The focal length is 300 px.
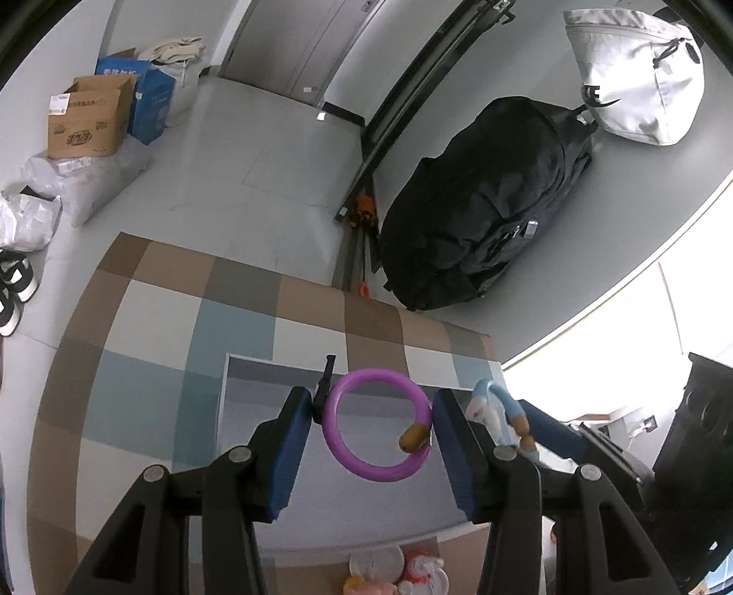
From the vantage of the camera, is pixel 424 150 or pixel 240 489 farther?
pixel 424 150

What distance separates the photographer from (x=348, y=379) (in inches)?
4.98

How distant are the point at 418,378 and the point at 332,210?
3.341ft

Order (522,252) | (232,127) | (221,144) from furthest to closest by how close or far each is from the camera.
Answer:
(232,127)
(221,144)
(522,252)

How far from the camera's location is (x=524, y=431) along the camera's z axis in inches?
5.52

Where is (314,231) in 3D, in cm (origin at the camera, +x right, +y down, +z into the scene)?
(-18.4, -23.4, 104.3)

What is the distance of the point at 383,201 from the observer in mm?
1167

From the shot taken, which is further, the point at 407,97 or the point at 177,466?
the point at 407,97

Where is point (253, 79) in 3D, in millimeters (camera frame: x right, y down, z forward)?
(-842, -1651, 1726)

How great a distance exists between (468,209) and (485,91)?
61.6 cm

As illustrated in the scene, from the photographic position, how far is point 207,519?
1.85 inches

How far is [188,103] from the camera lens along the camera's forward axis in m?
1.04

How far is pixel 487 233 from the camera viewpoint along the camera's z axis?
0.43 metres

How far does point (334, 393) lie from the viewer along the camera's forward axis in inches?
4.67

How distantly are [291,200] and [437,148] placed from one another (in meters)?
0.56

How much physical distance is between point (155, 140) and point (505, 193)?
4.253ft

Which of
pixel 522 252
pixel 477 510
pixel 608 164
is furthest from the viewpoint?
pixel 522 252

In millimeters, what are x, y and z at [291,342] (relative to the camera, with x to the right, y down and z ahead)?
(-60, 35, 235)

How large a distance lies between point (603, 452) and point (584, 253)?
0.35 metres

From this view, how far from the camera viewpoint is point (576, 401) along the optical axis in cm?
74.4

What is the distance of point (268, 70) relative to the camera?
1.69 metres

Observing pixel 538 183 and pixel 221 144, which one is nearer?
pixel 538 183

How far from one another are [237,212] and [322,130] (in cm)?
113.7
